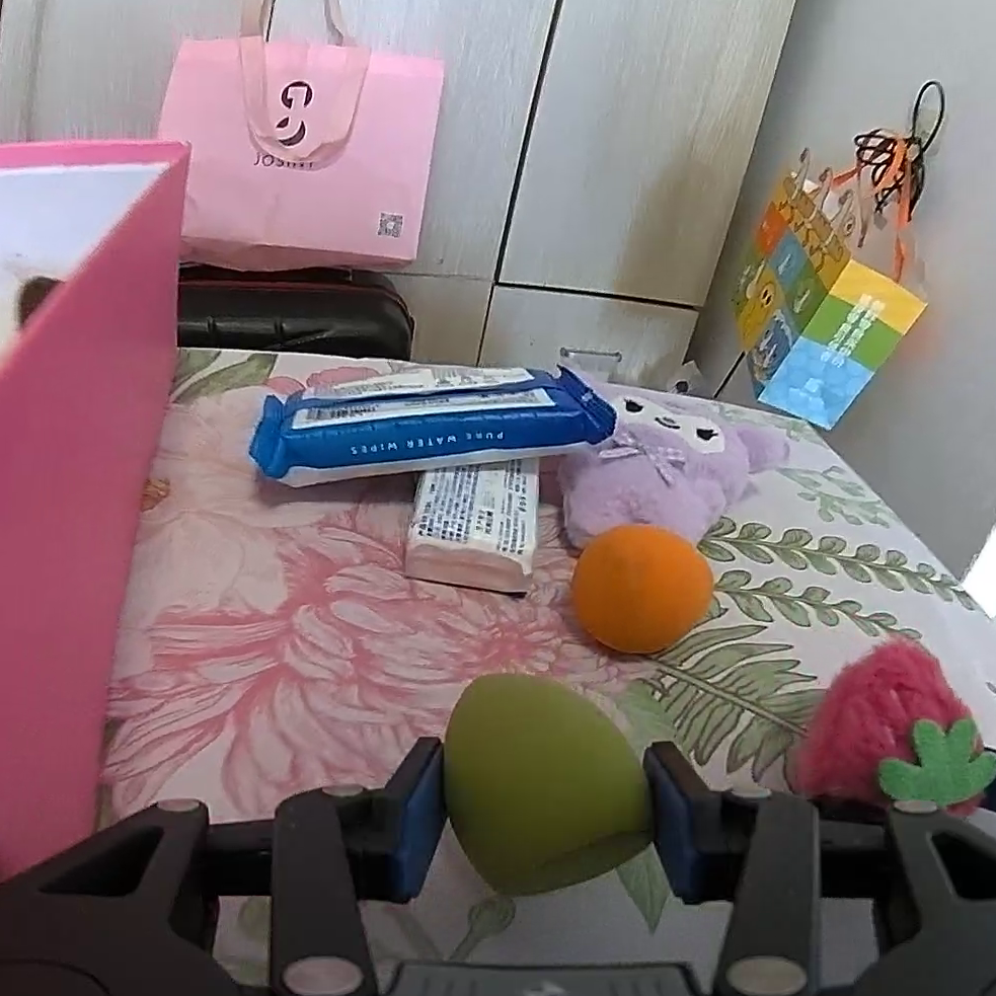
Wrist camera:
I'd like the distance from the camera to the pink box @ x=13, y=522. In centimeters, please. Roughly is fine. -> 10 cm
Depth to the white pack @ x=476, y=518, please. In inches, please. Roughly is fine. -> 9 in
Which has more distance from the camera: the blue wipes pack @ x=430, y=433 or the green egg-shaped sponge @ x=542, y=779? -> The blue wipes pack
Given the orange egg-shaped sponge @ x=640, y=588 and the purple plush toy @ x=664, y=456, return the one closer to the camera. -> The orange egg-shaped sponge
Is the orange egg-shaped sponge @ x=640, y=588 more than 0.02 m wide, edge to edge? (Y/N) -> Y
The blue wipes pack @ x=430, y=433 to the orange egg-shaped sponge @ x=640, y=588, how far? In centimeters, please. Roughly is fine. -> 9 cm
